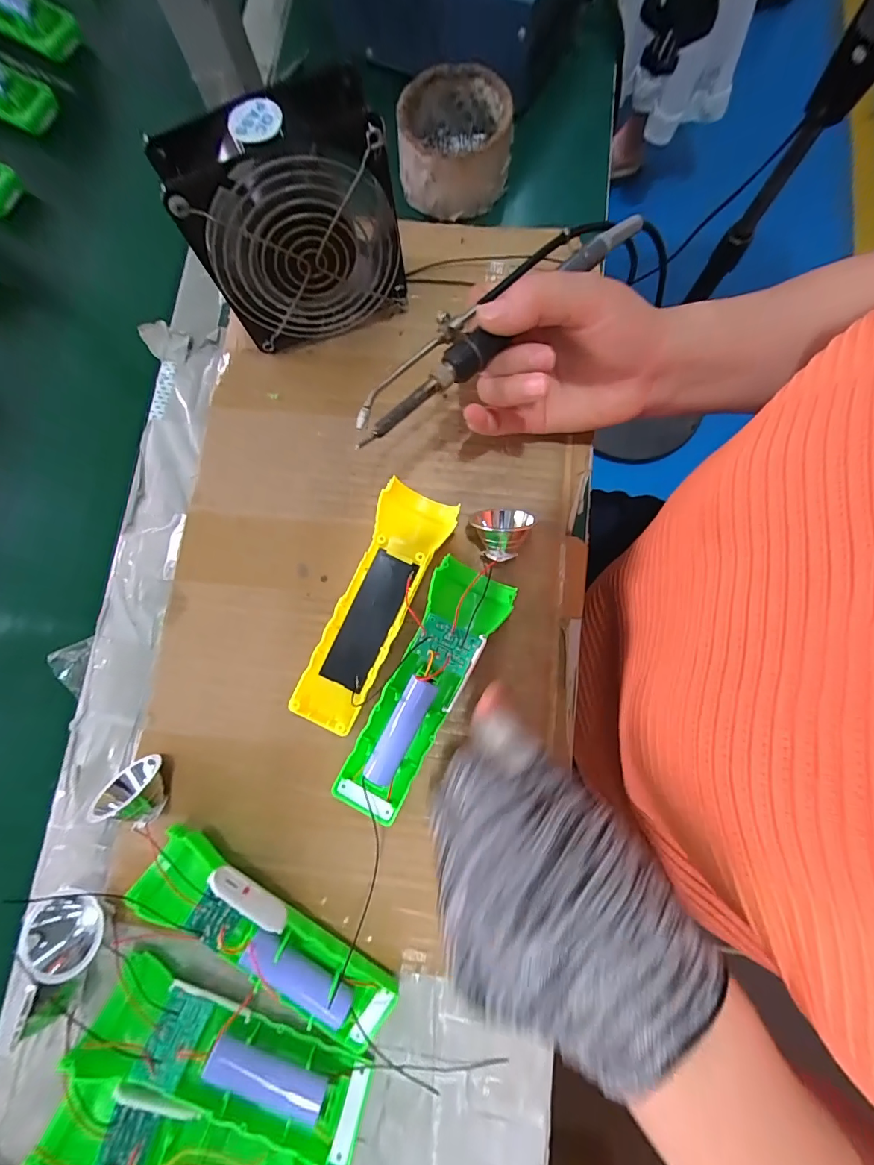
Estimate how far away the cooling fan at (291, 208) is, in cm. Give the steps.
Opposite edges: (247, 94), (338, 335)
Physical size ≈ 16.7 cm
Apparent size = sqrt((338 - 247)^2 + (335 - 94)^2) = 258 px
Focal length ≈ 440 px
Depth = focal length * physical size / apparent size = 440 * 16.7 / 258 = 28.5 cm
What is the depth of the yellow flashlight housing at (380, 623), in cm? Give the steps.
Opposite edges: (423, 496), (321, 728)
Physical size ≈ 16.7 cm
Apparent size = sqrt((423 - 321)^2 + (728 - 496)^2) = 253 px
Depth = focal length * physical size / apparent size = 440 * 16.7 / 253 = 29.0 cm
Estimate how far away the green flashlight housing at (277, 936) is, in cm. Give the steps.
Opposite edges: (151, 865), (389, 1013)
Physical size ≈ 16.2 cm
Apparent size = sqrt((389 - 151)^2 + (1013 - 865)^2) = 280 px
Depth = focal length * physical size / apparent size = 440 * 16.2 / 280 = 25.5 cm
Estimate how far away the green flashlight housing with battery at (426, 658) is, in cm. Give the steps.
Opposite edges: (483, 572), (363, 813)
Physical size ≈ 16.9 cm
Apparent size = sqrt((483 - 363)^2 + (813 - 572)^2) = 269 px
Depth = focal length * physical size / apparent size = 440 * 16.9 / 269 = 27.6 cm
